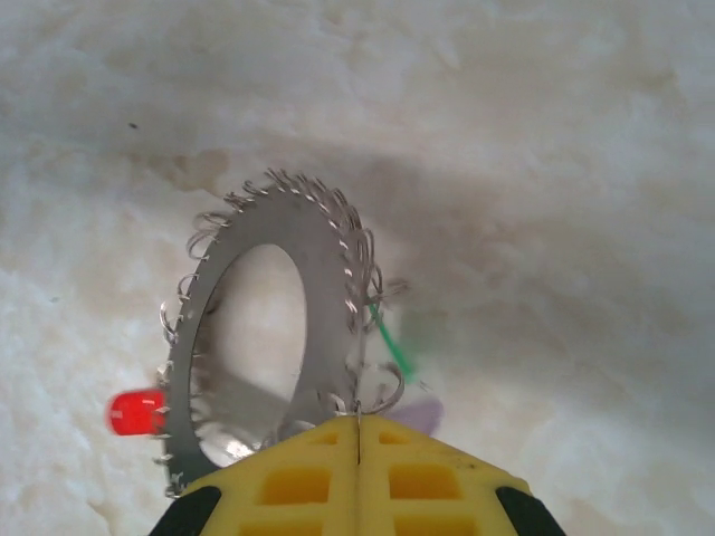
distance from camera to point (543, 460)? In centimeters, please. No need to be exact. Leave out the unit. 16
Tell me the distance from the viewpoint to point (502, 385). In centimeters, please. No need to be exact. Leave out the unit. 17
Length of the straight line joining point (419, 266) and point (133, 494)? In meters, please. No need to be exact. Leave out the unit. 0.19
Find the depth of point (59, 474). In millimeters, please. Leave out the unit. 248
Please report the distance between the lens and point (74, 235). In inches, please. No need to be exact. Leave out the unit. 11
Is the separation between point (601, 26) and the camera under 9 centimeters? nope
